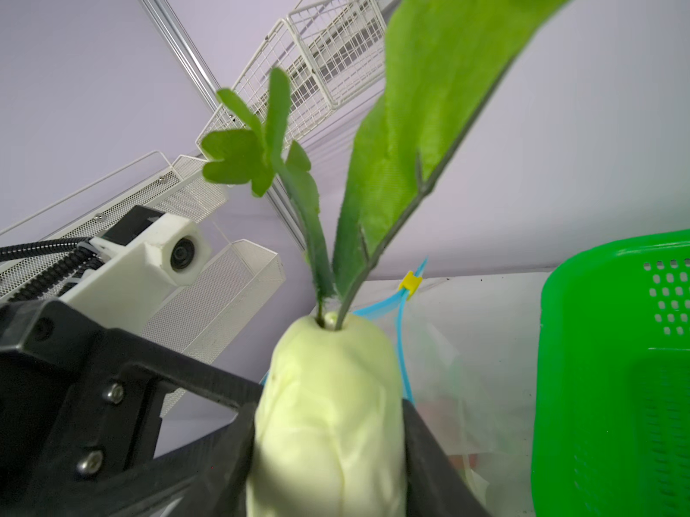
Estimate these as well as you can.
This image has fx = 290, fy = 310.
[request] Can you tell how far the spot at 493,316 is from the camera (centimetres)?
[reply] 40.7
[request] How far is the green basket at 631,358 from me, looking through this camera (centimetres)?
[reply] 28.1
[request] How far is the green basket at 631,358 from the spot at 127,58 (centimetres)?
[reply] 80.5
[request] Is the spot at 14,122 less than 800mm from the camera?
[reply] Yes.
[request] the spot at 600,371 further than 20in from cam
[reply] No.
